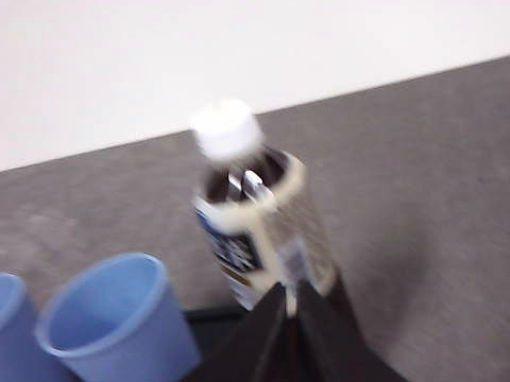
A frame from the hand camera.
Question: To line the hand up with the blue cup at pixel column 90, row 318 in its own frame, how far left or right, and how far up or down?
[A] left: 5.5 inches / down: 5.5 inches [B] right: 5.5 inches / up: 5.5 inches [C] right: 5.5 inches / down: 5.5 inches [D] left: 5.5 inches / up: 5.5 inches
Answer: [A]

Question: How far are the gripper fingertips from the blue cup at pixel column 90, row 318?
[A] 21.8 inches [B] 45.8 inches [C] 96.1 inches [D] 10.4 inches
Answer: [D]

